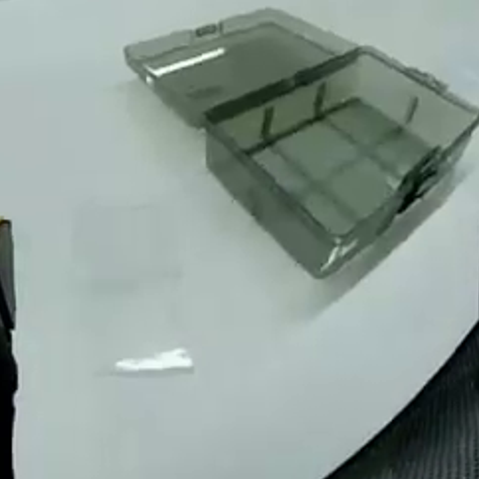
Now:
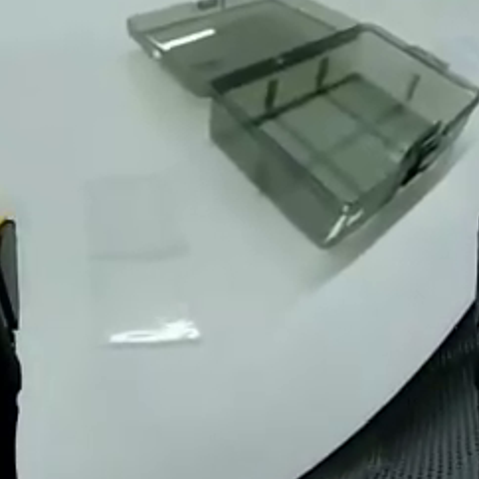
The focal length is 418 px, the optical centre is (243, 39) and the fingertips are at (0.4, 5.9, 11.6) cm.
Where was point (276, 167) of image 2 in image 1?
[268, 198]
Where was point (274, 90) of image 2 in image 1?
[270, 118]
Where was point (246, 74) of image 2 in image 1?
[241, 103]
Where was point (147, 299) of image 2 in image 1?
[142, 328]
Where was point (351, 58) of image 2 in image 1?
[349, 82]
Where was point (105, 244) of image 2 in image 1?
[101, 272]
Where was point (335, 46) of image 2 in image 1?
[333, 71]
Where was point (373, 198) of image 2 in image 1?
[368, 227]
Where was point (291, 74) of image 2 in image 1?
[288, 101]
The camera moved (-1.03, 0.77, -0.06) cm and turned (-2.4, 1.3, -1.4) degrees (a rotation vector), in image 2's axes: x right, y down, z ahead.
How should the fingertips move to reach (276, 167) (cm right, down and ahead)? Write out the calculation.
In image 1: (268, 198)
Lens distortion: small
Without the rotation = (268, 198) rotated by (2.4, -1.3, 1.4) degrees = (255, 179)
Parallax in x = 255 - 276 = -21 px
Pixels from centre = 255 - 243 = 12 px
Depth = (focal length * move right - pixels from centre * move ahead) / parallax = (418 * (-1.03) - 12 * (-0.06)) / (-21) = (-430.54 - (-0.72)) / (-21) = -429.82 / (-21) = 20.5 cm
Right of the camera ≈ 1.6 cm
Down from the camera ≈ 6.5 cm
From the fingertips = (right, down, depth) - fingertips = (1.6, 6.5, 20.5) - (0.4, 5.9, 11.6) = (1.2, 0.6, 8.9) cm
Between the fingers? no
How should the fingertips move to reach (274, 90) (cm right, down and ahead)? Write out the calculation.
In image 1: (270, 118)
Lens distortion: small
Without the rotation = (270, 118) rotated by (2.4, -1.3, 1.4) degrees = (259, 100)
Parallax in x = 259 - 274 = -15 px
Pixels from centre = 259 - 243 = 16 px
Depth = (focal length * move right - pixels from centre * move ahead) / parallax = (418 * (-1.03) - 16 * (-0.06)) / (-15) = (-430.54 - (-0.96)) / (-15) = -429.58 / (-15) = 28.6 cm
Right of the camera = (x - centre x) * depth / focal length = (274 - 243) * 28.6 / 418 = 2.1 cm
Down from the camera = (y - centre y) * depth / focal length = (90 - 39) * 28.6 / 418 = 3.5 cm
From the fingertips = (right, down, depth) - fingertips = (2.1, 3.5, 28.6) - (0.4, 5.9, 11.6) = (1.7, -2.4, 17.0) cm
Between the fingers? no
